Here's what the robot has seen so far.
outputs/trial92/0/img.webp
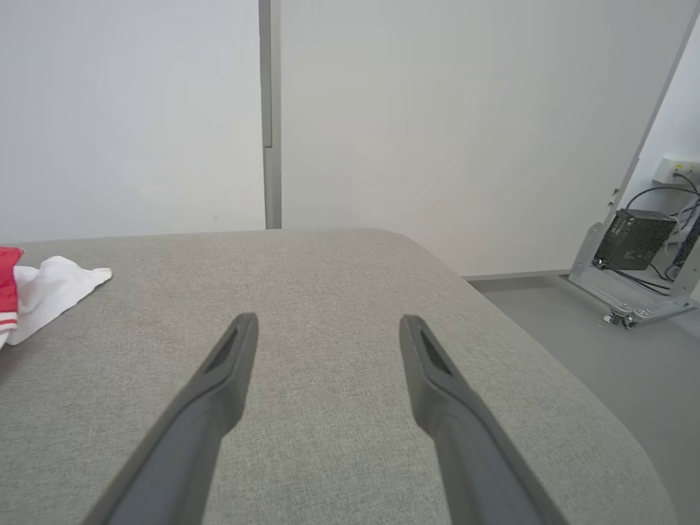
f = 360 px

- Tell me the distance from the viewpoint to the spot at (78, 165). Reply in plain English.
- It's 62 cm away.
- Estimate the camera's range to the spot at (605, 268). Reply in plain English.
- The spot at (605, 268) sits about 139 cm away.
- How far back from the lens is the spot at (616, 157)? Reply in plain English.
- Close to 103 cm.
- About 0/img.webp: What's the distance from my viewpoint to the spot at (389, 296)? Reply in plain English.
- Looks like 40 cm.
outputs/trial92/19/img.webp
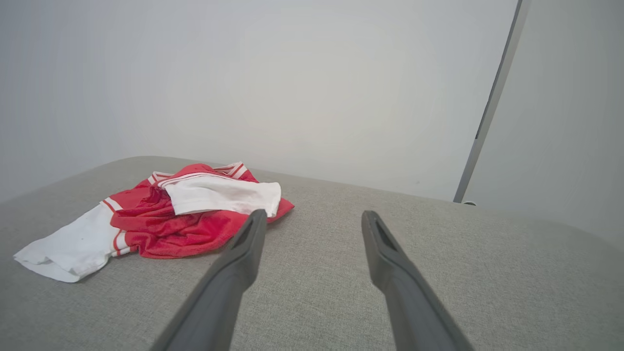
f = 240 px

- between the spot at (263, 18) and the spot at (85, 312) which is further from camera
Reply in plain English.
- The spot at (263, 18) is deeper.
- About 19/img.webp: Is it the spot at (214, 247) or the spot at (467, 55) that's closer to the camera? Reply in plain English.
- The spot at (214, 247), it seems.
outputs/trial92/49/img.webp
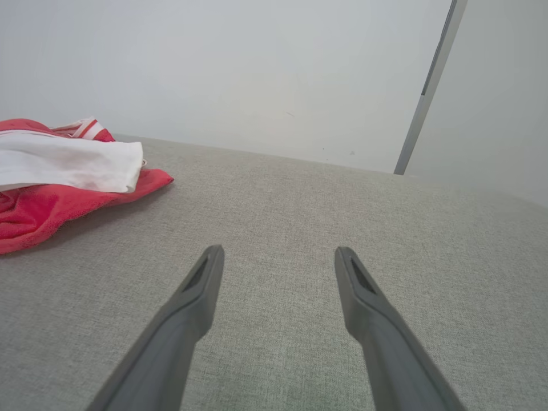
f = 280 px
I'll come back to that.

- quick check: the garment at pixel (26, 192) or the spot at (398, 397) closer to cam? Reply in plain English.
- The spot at (398, 397), I think.
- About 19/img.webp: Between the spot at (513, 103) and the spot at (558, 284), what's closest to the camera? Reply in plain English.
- The spot at (558, 284) is the nearer one.
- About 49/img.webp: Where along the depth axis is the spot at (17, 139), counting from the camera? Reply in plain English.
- That's 24 cm.
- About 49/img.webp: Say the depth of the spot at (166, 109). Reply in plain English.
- It's 68 cm away.
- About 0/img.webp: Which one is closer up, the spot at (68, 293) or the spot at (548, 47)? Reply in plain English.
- The spot at (68, 293) is nearer.
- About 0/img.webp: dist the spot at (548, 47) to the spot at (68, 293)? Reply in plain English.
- About 101 cm apart.
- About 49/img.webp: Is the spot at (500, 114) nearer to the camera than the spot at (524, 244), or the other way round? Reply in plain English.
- The spot at (524, 244) is in front.
